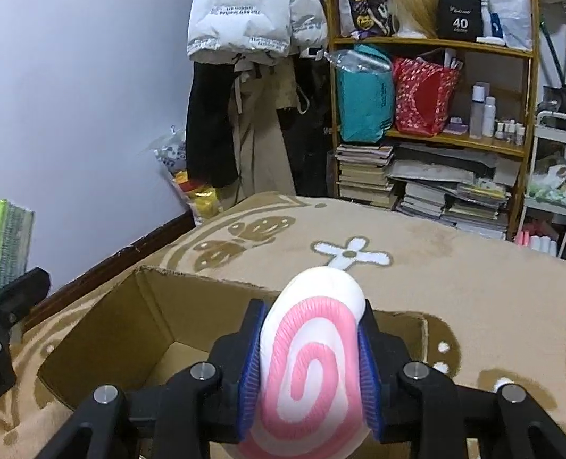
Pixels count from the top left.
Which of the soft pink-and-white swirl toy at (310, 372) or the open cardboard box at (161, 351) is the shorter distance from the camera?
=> The soft pink-and-white swirl toy
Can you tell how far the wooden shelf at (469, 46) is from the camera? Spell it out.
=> Seventy-six centimetres
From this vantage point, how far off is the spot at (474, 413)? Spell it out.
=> Six centimetres
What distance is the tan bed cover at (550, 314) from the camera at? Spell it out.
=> Twenty-nine centimetres
